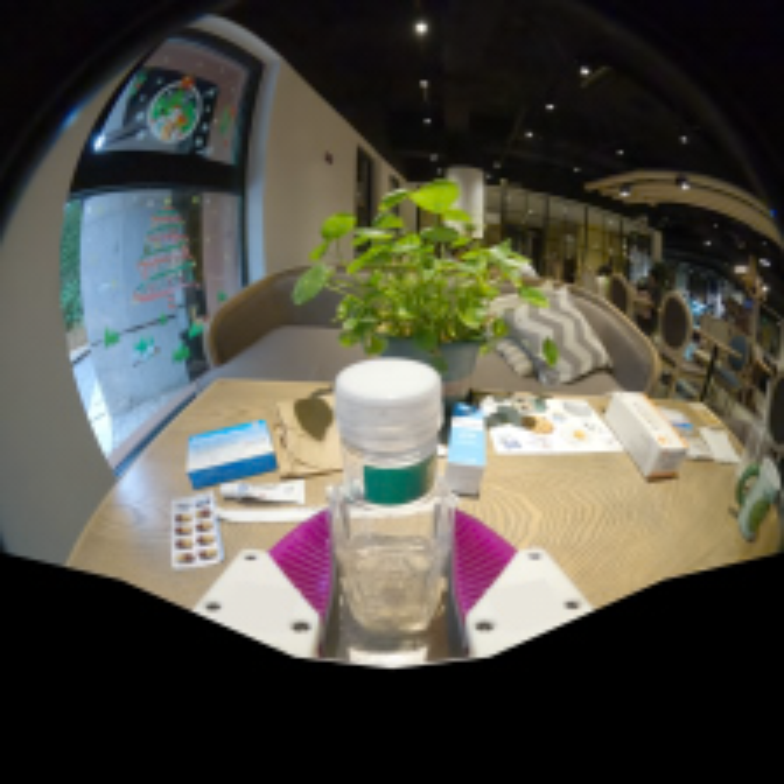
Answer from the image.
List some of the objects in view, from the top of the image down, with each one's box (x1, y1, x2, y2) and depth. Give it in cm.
1. green potted plant: [294, 178, 550, 385], 31.5 cm
2. beige sofa: [200, 266, 662, 396], 120.7 cm
3. chair: [609, 273, 637, 318], 213.1 cm
4. zigzag patterned pillow: [504, 287, 612, 382], 104.2 cm
5. brown paper bag: [273, 396, 343, 480], 32.8 cm
6. white printed paper: [490, 399, 623, 455], 39.7 cm
7. blue medicine box: [444, 402, 486, 494], 28.7 cm
8. blue medicine box: [186, 420, 276, 490], 29.2 cm
9. pill blister pack: [172, 494, 224, 570], 23.2 cm

